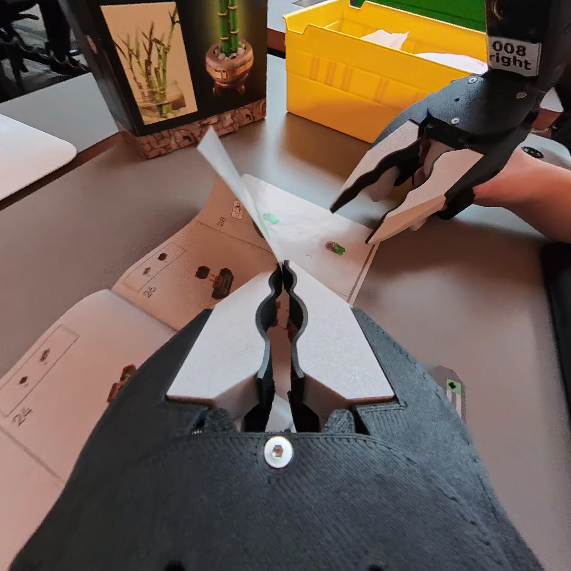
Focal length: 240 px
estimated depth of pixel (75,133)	12 in.
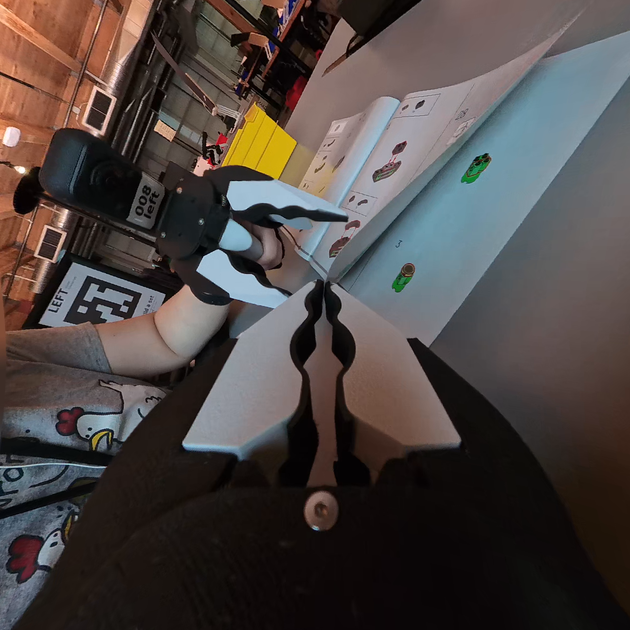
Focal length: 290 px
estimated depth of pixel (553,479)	4 in.
